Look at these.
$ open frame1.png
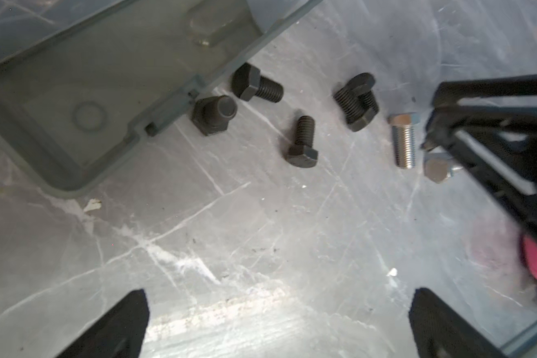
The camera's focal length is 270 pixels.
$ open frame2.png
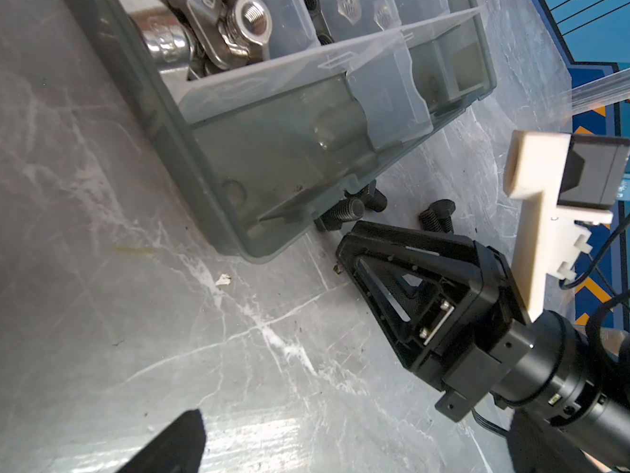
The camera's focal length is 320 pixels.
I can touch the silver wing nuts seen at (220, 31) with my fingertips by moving 6.5 cm to the left, 10.5 cm up and 12.1 cm forward.
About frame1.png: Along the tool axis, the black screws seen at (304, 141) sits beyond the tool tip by 11.9 cm.
